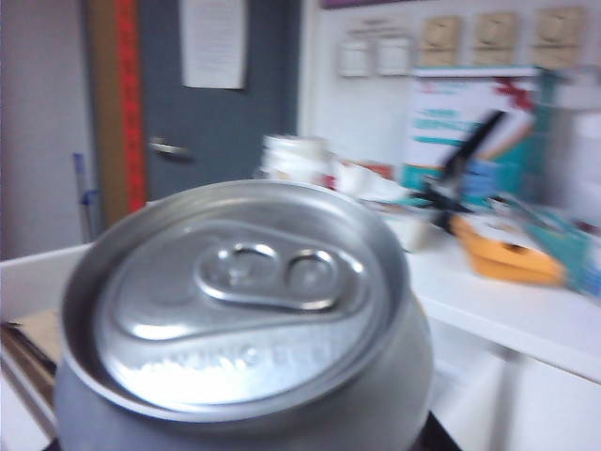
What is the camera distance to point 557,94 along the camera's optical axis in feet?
2.823

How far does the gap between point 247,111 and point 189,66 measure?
11.76 inches

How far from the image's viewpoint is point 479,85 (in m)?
0.809

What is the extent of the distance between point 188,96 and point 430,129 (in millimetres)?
964

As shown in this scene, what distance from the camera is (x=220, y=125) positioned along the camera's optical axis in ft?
4.820

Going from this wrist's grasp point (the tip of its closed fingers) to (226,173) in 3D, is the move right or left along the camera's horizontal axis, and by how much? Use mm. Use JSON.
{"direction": "left", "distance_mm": 267}

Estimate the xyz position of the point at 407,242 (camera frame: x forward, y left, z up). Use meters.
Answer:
(0.538, -0.127, -0.024)

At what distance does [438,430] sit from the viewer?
0.274 feet

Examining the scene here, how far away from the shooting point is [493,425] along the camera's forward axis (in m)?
0.391

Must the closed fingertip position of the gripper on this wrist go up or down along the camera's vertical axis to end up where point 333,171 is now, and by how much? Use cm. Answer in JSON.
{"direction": "up", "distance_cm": 11.5}

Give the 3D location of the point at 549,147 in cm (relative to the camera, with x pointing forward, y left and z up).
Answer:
(87.9, -49.9, 15.8)

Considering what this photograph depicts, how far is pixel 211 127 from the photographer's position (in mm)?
1490

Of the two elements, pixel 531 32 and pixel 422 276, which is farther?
pixel 531 32

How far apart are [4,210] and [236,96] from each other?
4.351ft

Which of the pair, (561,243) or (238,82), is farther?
(238,82)

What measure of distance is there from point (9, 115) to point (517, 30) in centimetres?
202.3

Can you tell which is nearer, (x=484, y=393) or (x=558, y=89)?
(x=484, y=393)

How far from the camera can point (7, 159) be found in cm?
193.0

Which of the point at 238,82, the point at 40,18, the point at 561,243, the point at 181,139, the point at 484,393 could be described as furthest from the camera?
the point at 40,18

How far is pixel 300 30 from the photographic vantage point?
4.197 ft

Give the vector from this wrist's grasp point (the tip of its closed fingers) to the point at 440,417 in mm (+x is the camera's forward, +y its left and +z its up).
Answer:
(331, -143, -155)

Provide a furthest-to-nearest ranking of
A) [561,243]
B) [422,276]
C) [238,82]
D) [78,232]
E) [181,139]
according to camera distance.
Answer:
1. [78,232]
2. [181,139]
3. [238,82]
4. [561,243]
5. [422,276]

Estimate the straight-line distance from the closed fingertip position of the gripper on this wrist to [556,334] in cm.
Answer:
34.5

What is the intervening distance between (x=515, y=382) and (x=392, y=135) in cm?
87.3

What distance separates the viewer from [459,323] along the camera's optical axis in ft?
1.299

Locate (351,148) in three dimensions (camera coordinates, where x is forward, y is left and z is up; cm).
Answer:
(125.1, -13.4, 22.0)

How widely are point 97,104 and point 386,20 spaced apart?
1243mm
